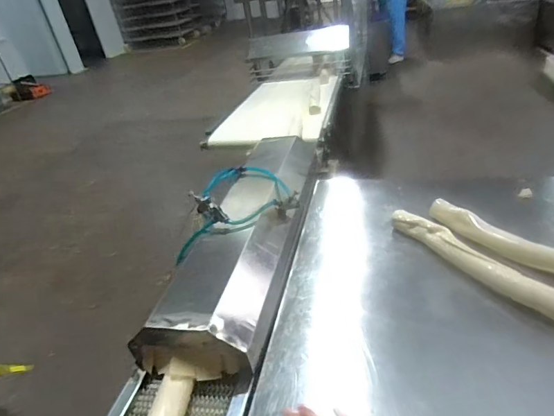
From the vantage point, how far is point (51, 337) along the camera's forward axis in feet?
7.45

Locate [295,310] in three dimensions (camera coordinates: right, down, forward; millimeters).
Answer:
(34, 189, 708)

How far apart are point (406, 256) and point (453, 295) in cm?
13.4

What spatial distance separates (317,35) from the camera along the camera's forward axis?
209.3 cm

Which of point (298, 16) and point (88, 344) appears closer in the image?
point (298, 16)

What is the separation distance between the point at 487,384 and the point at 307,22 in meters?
2.06

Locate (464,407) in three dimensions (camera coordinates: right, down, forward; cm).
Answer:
(26.0, 27.6, 52.4)

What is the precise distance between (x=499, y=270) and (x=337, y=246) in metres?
0.33

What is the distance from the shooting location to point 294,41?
2.17m

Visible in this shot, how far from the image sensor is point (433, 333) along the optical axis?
24.96 inches

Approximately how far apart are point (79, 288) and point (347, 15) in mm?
2192

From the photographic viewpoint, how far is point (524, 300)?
24.59 inches

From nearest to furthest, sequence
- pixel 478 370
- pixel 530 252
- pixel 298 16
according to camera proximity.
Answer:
pixel 478 370, pixel 530 252, pixel 298 16

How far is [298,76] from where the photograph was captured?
6.593 feet

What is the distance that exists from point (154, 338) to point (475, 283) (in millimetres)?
565

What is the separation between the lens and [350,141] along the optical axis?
2355mm

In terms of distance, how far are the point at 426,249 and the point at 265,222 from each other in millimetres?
335

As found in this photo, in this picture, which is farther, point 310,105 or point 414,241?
point 310,105

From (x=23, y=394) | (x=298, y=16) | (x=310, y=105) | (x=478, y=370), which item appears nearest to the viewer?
(x=478, y=370)

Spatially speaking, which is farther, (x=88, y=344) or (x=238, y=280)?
(x=88, y=344)

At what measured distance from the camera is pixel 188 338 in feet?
1.94

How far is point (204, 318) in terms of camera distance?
1.971 feet

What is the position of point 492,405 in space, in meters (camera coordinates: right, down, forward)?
(0.297, 0.272, 0.518)
